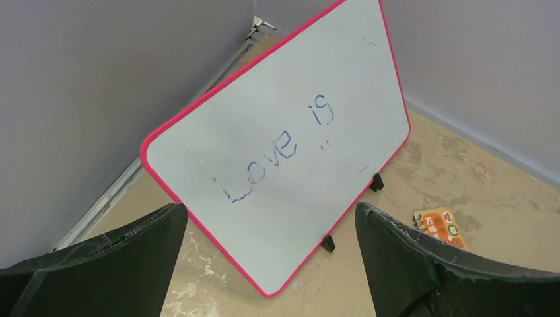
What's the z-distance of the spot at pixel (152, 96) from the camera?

Roughly 49.2 cm

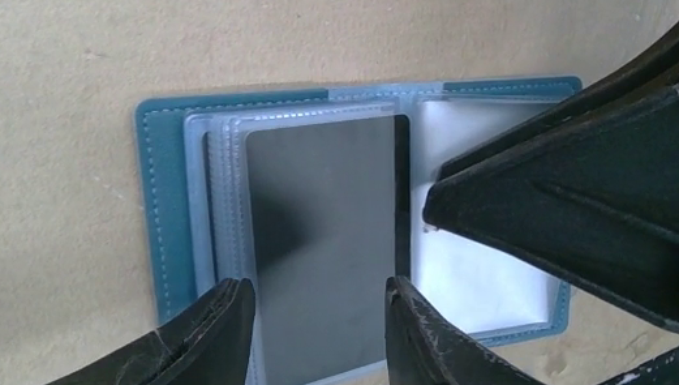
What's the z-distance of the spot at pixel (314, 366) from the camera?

Roughly 18.8 cm

